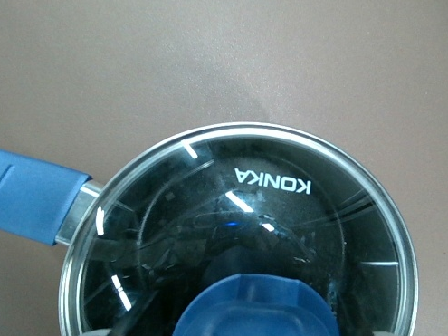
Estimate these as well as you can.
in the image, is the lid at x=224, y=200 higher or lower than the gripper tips The lid at x=224, y=200 is higher in the image.
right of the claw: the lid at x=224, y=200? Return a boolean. False
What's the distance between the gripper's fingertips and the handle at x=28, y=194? That's about 11.4 centimeters.
